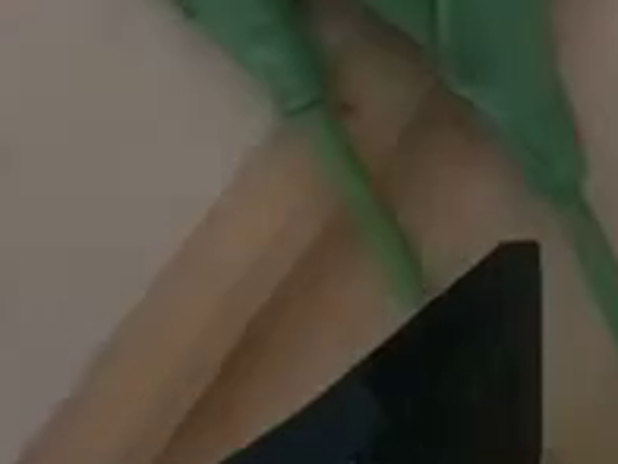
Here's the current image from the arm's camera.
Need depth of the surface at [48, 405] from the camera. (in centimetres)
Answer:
14.8 centimetres from the camera.
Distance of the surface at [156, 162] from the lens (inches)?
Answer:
The depth is 5.7 inches.
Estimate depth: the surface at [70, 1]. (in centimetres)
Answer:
Estimated at 14.7 centimetres.
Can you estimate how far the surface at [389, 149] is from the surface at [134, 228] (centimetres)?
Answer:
About 3.5 centimetres.
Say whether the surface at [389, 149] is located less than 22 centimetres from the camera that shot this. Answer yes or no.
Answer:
Yes.
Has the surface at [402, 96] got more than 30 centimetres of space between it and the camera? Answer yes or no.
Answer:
No.
